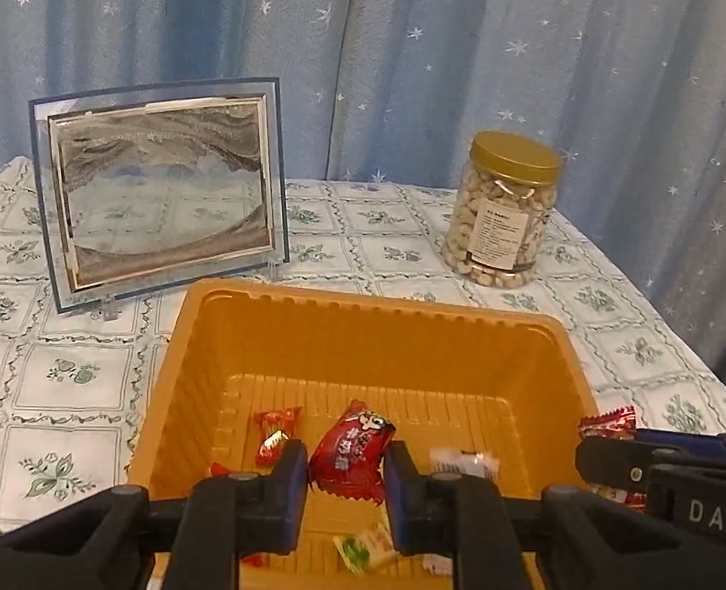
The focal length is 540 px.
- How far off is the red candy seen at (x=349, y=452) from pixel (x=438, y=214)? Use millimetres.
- 548 millimetres.
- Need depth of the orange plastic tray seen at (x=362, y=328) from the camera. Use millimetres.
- 371 millimetres.
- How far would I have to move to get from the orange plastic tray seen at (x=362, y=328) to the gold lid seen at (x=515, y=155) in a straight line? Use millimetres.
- 245 millimetres.
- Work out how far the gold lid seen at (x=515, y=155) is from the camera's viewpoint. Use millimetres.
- 489 millimetres.
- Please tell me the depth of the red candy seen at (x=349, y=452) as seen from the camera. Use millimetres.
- 146 millimetres.
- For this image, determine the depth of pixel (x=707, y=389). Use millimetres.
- 449 millimetres.
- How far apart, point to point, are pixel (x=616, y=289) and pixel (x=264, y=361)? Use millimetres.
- 420 millimetres.
